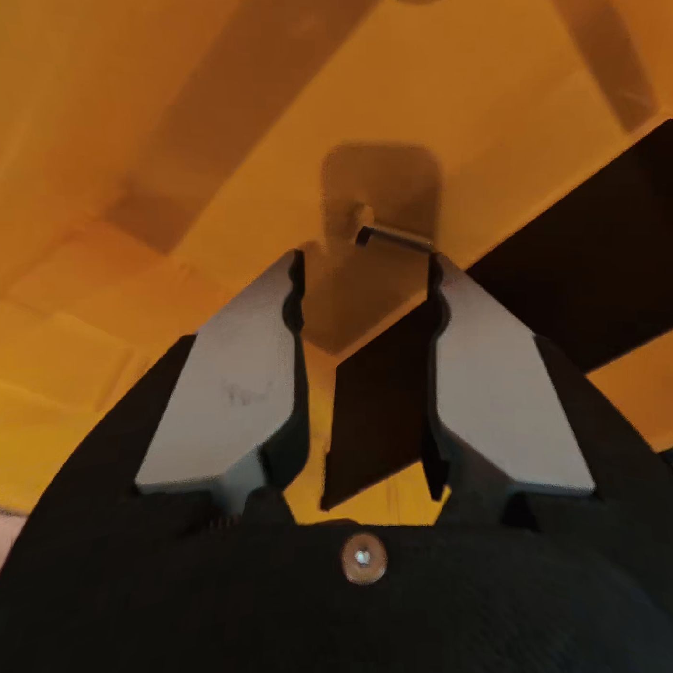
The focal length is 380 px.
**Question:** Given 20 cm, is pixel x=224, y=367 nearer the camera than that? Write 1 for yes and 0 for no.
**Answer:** 1

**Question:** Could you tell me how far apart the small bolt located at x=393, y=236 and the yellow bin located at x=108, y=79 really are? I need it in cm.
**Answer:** Close to 10.8 cm.

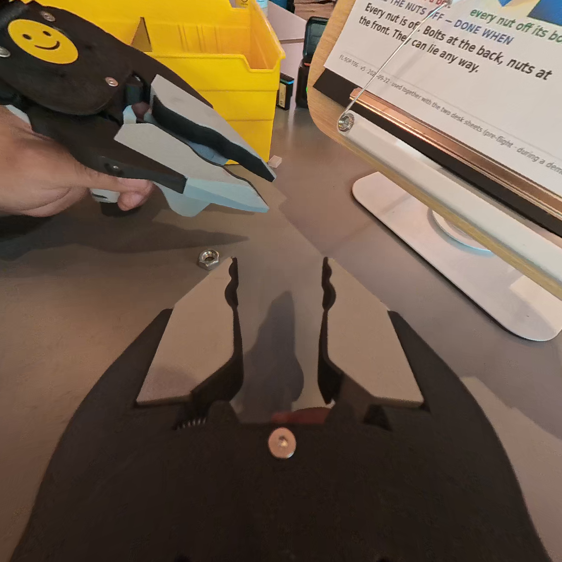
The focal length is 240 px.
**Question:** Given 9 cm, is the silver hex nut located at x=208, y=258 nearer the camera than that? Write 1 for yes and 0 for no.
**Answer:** 0

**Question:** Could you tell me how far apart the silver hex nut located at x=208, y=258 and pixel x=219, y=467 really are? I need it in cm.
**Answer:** Close to 18.2 cm.

